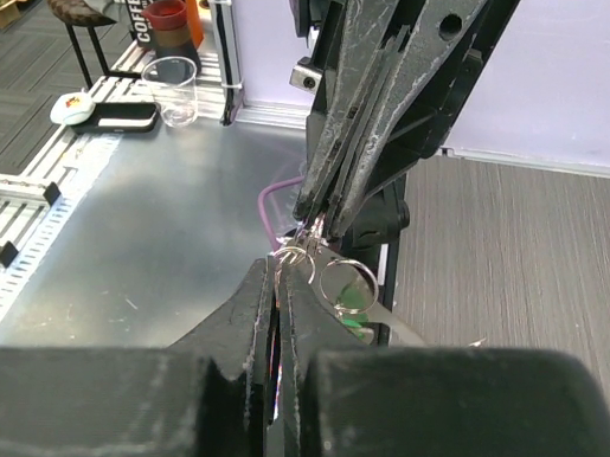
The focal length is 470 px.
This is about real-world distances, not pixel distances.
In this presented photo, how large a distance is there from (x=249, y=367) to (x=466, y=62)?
0.17 meters

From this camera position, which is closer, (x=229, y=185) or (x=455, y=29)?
(x=455, y=29)

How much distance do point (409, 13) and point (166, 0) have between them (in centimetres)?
81.0

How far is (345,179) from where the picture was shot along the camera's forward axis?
0.515 ft

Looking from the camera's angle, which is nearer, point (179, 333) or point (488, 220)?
point (179, 333)

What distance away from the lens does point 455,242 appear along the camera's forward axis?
641mm

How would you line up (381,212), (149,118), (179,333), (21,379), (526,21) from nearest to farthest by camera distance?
(21,379) → (381,212) → (179,333) → (526,21) → (149,118)

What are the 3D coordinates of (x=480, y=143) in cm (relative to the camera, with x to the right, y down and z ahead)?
(30.0, -14.6, 80.4)

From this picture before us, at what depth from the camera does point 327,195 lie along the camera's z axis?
160 mm

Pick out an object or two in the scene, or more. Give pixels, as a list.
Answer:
- green-headed key (350, 300)
- keyring (296, 257)

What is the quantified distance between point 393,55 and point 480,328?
1.553ft

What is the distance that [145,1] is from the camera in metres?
0.86

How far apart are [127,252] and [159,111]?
30.5cm

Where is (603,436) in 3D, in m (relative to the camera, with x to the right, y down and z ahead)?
(0.020, 0.014, 0.032)

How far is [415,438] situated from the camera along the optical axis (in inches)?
1.20

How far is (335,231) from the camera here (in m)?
0.16

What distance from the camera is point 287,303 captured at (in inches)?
4.15

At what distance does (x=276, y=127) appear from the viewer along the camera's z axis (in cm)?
79.3
